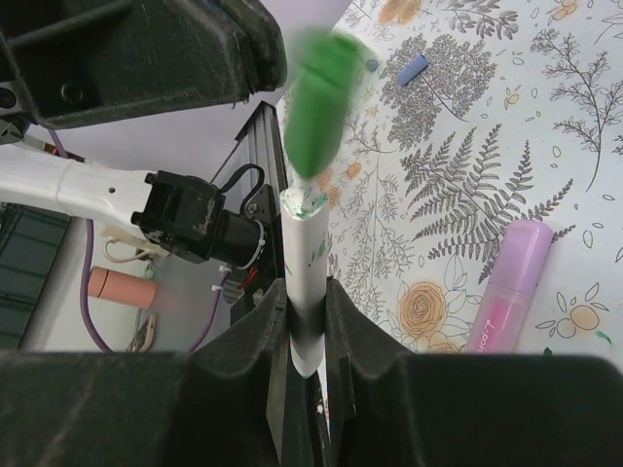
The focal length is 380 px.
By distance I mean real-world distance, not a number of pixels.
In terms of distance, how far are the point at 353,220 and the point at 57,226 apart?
8.206ft

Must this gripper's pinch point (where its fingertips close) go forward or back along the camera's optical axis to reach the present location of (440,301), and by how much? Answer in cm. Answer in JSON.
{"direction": "forward", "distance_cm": 10.6}

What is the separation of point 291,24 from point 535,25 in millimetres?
405

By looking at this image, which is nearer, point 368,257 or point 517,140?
point 517,140

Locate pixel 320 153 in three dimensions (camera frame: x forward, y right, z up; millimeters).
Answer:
(84, 2, 18)

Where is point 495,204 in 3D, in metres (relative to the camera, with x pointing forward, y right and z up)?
(0.246, 0.119, 0.021)

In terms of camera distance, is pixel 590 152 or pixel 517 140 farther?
pixel 517 140

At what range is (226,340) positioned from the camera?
0.281 feet

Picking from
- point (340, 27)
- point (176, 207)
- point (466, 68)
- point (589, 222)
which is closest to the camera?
point (589, 222)

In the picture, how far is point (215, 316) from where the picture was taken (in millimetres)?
542

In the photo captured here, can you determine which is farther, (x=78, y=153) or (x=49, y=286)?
(x=49, y=286)

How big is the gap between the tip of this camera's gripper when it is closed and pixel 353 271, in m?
0.189

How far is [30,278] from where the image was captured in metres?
2.096

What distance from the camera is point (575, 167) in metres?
0.214

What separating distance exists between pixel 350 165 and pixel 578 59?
0.680ft

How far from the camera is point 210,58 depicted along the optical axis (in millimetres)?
73

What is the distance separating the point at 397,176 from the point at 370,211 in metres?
0.039

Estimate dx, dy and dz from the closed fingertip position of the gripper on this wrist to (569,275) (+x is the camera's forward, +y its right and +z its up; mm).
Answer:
(48, 136, -1)

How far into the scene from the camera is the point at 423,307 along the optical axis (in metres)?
0.264

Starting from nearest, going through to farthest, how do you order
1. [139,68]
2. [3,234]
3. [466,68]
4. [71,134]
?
[139,68]
[466,68]
[71,134]
[3,234]

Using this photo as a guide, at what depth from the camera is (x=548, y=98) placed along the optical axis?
0.794 feet

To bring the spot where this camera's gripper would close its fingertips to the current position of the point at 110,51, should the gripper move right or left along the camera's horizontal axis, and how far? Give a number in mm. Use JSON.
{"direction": "left", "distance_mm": 51}

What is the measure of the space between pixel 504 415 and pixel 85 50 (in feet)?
0.425

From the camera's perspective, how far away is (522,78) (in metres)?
0.264

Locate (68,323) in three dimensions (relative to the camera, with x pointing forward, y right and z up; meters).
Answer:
(2.071, -1.331, -0.469)

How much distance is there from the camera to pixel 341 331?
0.298 ft

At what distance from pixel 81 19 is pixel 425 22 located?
36.7cm
